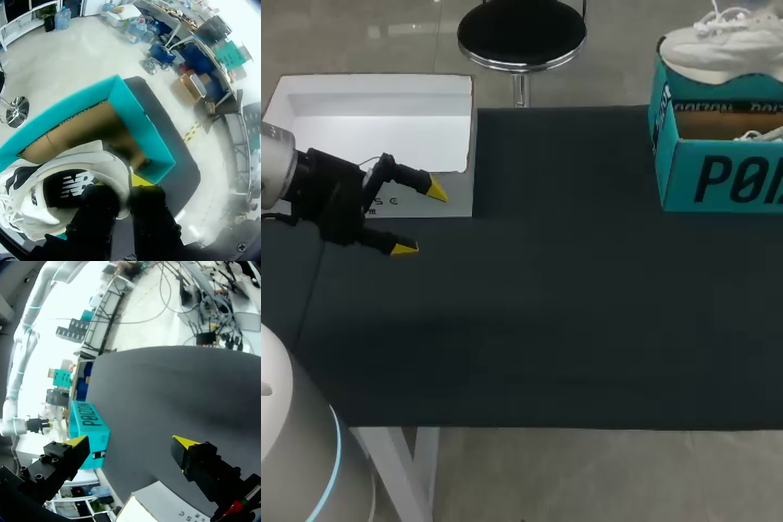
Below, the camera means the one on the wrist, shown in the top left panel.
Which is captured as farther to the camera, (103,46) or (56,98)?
(103,46)

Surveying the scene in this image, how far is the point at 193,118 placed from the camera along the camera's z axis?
1689 mm

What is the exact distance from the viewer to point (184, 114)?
1.625 meters

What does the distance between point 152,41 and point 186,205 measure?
3.019 meters

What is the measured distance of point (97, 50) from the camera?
130.5 cm

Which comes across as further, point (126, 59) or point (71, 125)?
point (126, 59)

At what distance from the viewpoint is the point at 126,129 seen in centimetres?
41.9

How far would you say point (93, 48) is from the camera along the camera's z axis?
4.237ft

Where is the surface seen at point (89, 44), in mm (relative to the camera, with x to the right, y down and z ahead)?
(-594, -1280, 1279)

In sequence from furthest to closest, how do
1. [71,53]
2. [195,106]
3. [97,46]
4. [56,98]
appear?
[195,106] → [97,46] → [71,53] → [56,98]

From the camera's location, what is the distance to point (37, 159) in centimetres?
28.0

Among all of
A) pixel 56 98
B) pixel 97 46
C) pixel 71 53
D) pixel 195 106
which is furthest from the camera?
pixel 195 106

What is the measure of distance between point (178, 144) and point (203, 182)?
1.789 m

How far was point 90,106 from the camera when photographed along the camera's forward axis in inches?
14.29

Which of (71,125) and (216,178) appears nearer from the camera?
(71,125)

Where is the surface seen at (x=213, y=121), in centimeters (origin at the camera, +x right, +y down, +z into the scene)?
(172.9, -19.0, 193.3)

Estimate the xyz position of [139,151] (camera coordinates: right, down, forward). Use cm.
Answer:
(3.1, 7.7, 42.0)

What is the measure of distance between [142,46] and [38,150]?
2.088 m

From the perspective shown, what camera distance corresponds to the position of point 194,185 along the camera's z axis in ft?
1.701

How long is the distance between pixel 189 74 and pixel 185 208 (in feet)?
7.466

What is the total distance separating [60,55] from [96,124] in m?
1.477

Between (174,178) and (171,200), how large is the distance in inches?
4.47

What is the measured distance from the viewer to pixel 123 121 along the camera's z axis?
41.6cm
